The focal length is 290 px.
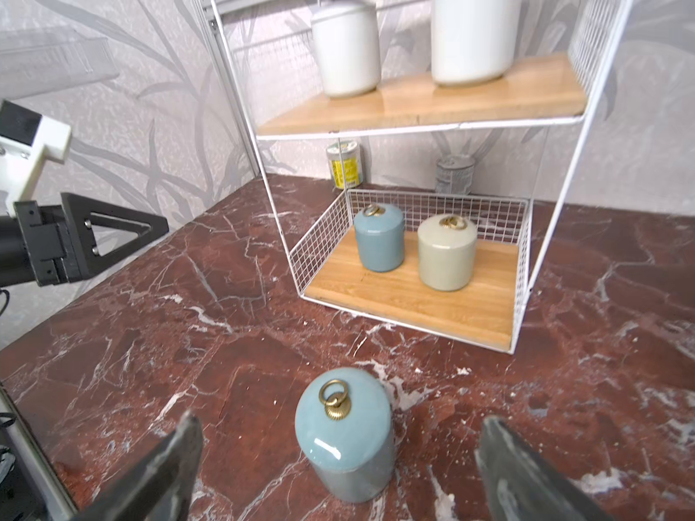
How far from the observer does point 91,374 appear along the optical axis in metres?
0.424

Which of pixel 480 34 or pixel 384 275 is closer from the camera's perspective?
pixel 480 34

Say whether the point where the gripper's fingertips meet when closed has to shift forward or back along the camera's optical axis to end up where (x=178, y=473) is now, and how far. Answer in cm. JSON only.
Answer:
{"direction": "back", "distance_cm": 1.7}

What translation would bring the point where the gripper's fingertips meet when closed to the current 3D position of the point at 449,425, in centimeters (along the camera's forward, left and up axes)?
(20.9, -10.7, -10.8)

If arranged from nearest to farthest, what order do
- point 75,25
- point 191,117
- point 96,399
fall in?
point 96,399
point 75,25
point 191,117

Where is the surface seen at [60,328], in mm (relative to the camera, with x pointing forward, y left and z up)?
(515, 523, -115)

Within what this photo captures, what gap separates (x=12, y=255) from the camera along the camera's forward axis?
23.0cm

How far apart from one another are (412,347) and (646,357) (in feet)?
0.808

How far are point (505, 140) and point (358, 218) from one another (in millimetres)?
357

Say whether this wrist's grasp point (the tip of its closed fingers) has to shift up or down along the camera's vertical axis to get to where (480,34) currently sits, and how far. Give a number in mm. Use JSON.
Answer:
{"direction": "up", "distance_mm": 234}

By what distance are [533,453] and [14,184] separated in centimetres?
38.7

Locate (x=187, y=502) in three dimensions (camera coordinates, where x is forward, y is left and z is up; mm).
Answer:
(82, 46, -65)

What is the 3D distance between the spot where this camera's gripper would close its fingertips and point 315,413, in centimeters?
15.9

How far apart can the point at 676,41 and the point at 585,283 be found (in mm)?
335

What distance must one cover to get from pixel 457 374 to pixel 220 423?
282 millimetres

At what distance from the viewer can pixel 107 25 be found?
1.909 ft

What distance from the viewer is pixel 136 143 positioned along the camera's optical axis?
2.175 feet

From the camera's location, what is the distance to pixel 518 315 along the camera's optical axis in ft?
1.046

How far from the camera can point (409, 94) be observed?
30.6 cm

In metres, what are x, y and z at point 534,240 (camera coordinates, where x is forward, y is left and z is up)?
(0.492, -0.309, 0.031)

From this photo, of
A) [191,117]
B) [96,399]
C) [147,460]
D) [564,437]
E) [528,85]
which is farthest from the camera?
[191,117]

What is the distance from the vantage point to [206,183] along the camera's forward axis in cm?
82.8

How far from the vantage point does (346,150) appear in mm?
692

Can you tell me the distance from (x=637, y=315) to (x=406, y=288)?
0.903ft

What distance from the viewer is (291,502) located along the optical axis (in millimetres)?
273

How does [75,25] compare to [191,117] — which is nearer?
[75,25]

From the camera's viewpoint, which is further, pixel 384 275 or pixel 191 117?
pixel 191 117
